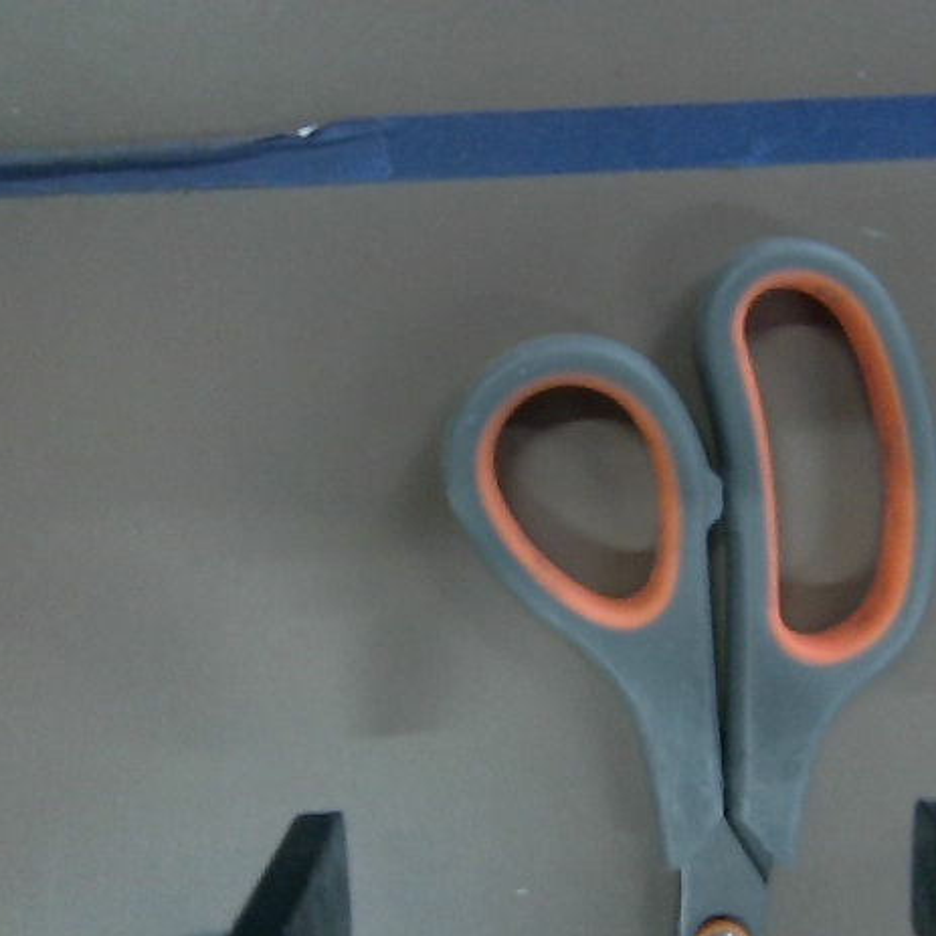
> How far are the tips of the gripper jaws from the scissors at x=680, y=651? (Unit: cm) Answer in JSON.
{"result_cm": 3.3}
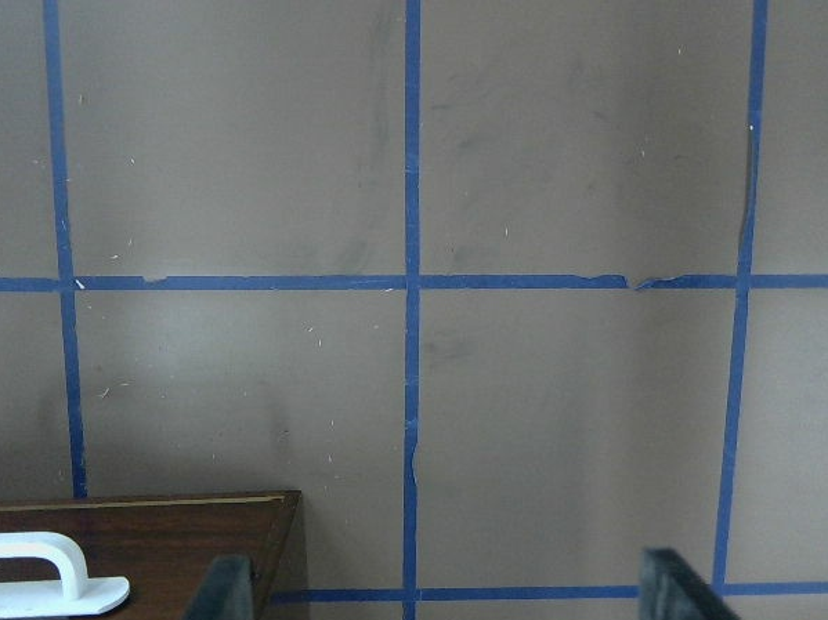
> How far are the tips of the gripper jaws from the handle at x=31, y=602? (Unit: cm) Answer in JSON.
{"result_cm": 28.8}
